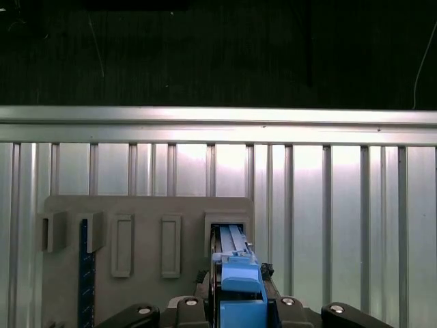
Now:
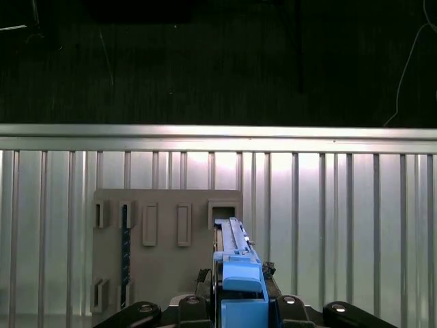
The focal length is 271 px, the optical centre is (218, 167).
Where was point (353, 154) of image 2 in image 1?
[407, 146]
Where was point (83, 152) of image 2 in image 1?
[32, 145]
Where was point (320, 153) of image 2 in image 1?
[362, 145]
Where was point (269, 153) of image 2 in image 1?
[291, 145]
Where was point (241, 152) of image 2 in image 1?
[252, 145]
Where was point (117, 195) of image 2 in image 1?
[76, 204]
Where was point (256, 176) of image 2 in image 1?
[273, 178]
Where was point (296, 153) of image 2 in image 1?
[328, 146]
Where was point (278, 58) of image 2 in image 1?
[284, 47]
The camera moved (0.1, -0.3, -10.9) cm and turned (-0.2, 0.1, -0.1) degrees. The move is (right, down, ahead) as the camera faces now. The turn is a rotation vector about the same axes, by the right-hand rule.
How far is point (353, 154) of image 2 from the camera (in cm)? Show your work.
Same point in image 1: (407, 146)
Lens distortion: small
Corrected for the turn = (407, 146) rotated by (0.2, -0.1, 0.1) degrees = (406, 145)
Parallax in x = 406 - 353 = 53 px
Pixels from centre = 406 - 218 = 188 px
Depth = (focal length × move right - pixels from centre × move ahead) / parallax = (271 × 0.1 - 188 × (-10.9)) / 53 = (27.1 - (-2049.2)) / 53 = 2076.3 / 53 = 39.2 cm
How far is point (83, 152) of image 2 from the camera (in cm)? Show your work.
Same point in image 1: (32, 145)
Lens distortion: small
Corrected for the turn = (32, 145) rotated by (0.2, -0.1, 0.1) degrees = (31, 144)
Parallax in x = 31 - 83 = -52 px
Pixels from centre = 31 - 218 = -187 px
Depth = (focal length × move right - pixels from centre × move ahead) / parallax = (271 × 0.1 - (-187) × (-10.9)) / (-52) = (27.1 - 2038.3) / (-52) = -2011.2 / (-52) = 38.7 cm
